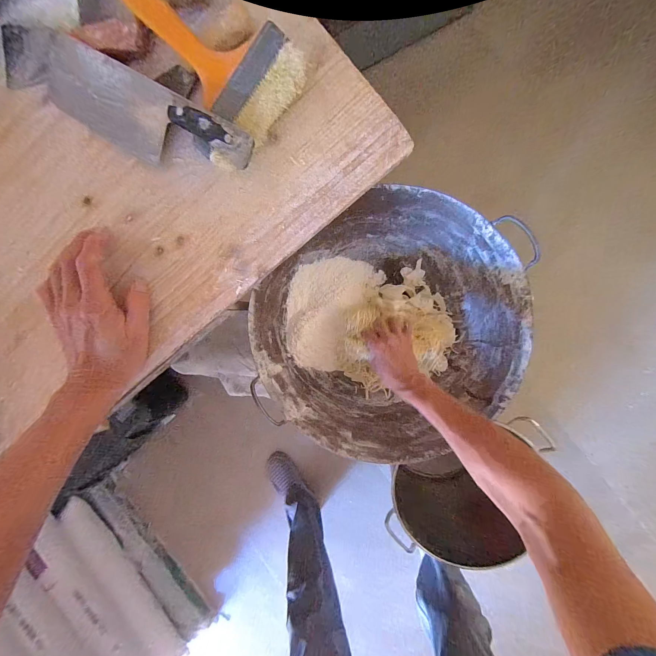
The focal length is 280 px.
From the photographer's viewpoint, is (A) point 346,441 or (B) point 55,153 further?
(A) point 346,441

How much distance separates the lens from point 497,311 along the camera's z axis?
0.558 metres

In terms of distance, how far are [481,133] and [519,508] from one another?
144.0 centimetres

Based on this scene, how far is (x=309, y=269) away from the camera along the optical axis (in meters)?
0.622

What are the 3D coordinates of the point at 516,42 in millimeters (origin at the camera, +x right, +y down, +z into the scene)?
(664, -1003, 988)

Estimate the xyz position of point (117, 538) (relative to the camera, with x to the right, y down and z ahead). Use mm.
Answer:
(-776, 777, 1049)

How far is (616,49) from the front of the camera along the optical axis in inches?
38.90

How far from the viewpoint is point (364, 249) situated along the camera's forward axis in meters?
0.641

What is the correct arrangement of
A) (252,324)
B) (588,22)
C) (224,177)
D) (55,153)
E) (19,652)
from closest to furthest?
(224,177) → (55,153) → (252,324) → (19,652) → (588,22)

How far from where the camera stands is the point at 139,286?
31.3 cm

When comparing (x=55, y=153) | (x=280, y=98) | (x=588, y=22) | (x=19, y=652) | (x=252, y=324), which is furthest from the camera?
(x=588, y=22)

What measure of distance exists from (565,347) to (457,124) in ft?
3.445

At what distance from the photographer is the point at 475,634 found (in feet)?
1.651

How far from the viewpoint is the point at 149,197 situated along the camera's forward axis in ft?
1.045

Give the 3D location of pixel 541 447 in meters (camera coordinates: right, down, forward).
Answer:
(0.496, 0.278, 0.660)

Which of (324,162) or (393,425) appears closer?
(324,162)

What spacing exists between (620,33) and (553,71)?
0.183 m

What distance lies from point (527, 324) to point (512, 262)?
0.375 ft

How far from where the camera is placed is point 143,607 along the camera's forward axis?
3.399 ft

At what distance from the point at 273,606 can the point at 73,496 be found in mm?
839

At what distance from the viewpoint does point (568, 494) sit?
0.302 m

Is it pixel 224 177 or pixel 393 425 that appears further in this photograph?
pixel 393 425

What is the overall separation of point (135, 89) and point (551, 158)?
59.03 inches
